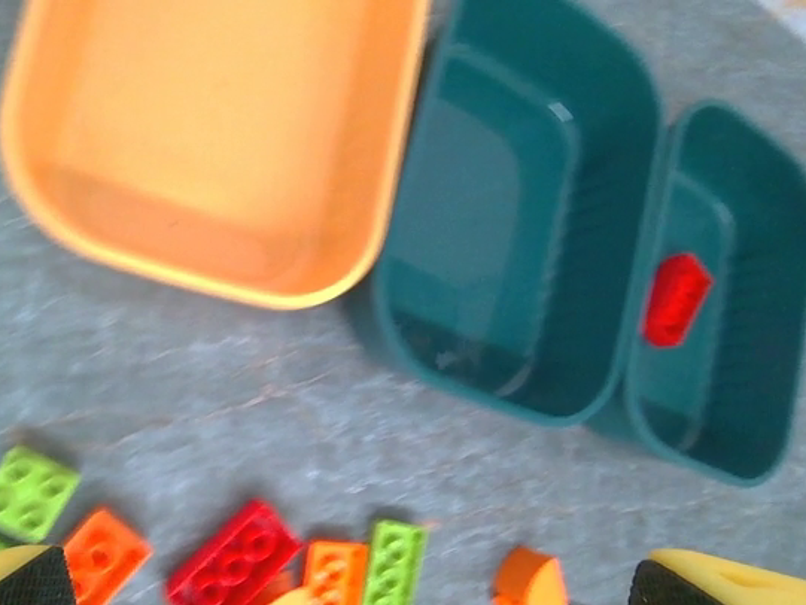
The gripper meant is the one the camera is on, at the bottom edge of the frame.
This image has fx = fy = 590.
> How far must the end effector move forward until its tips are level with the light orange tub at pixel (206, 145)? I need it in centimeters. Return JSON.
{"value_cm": 25.8}
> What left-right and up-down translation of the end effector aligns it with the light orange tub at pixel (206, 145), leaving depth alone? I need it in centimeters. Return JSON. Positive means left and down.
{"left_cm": 7.8, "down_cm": -3.9}
